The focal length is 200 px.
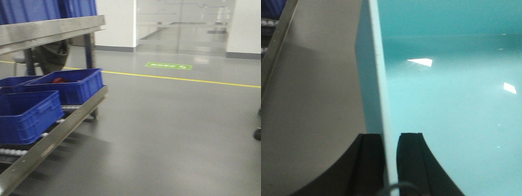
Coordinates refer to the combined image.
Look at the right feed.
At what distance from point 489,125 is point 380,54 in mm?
168

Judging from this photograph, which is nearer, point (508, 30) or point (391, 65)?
point (391, 65)

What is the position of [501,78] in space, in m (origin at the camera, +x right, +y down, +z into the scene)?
(0.138, -0.012, 0.242)

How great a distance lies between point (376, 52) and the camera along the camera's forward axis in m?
0.115

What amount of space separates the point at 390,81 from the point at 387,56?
2.9cm

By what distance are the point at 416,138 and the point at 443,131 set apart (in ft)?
0.404

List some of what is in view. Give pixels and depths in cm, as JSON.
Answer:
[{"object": "blue bin", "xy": [444, 102], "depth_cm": 21.6}]

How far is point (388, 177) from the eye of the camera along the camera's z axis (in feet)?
0.280

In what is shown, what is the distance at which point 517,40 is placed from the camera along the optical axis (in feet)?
0.858

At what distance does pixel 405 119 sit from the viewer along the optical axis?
0.686 feet

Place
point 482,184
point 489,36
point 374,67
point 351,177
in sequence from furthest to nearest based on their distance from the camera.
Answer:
point 489,36, point 482,184, point 374,67, point 351,177

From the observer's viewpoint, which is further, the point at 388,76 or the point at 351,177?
the point at 388,76

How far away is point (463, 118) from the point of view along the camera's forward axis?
0.216 meters

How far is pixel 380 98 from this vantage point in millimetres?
111

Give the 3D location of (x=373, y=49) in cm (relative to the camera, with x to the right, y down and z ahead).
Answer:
(-0.8, -2.4, 12.3)

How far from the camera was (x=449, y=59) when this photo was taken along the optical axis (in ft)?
0.753

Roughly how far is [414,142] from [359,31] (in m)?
0.135

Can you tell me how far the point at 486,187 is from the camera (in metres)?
0.206
